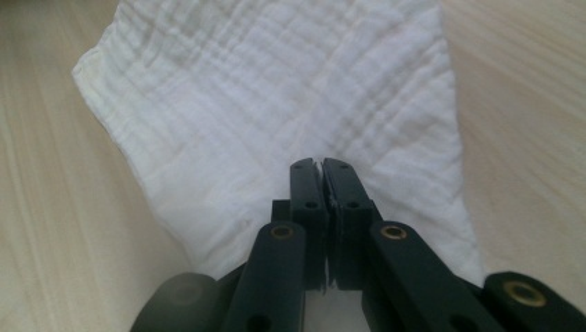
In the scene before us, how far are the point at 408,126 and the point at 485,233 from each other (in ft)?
0.144

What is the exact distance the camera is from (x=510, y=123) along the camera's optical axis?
115mm

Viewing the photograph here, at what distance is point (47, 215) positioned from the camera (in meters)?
0.137

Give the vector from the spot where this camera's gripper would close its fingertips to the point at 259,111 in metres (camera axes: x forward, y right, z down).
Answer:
(0.005, -0.022, -0.028)

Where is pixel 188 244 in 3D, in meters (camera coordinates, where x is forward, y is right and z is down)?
(0.100, -0.035, 0.026)

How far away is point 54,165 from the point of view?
150mm

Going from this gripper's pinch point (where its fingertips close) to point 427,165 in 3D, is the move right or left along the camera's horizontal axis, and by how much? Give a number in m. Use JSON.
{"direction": "right", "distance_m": 0.031}

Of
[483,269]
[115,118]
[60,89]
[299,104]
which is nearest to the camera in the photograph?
[483,269]

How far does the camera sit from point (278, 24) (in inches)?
5.14

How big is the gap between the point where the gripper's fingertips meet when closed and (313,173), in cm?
2.4

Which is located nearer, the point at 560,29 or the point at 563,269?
the point at 563,269

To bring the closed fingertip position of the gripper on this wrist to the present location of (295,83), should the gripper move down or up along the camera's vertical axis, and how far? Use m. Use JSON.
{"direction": "up", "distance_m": 0.039}

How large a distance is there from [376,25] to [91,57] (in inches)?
6.63

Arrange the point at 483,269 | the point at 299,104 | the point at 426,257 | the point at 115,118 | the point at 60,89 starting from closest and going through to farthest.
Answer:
1. the point at 426,257
2. the point at 483,269
3. the point at 299,104
4. the point at 115,118
5. the point at 60,89

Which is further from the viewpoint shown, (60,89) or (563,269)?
(60,89)

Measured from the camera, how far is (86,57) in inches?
7.21

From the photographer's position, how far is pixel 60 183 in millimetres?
144

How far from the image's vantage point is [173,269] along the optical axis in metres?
0.113

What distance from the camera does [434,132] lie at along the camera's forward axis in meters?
0.092

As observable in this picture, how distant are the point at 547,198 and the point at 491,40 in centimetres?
7.5

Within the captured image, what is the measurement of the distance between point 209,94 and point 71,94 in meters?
0.101

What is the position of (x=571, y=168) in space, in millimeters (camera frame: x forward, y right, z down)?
(103, 96, 1)

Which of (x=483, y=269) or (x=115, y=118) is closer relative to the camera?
(x=483, y=269)

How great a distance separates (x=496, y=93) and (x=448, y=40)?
0.035 meters

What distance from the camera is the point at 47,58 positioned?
0.640 ft

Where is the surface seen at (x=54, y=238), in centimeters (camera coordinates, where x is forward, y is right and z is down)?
(13.0, -10.4, 3.2)
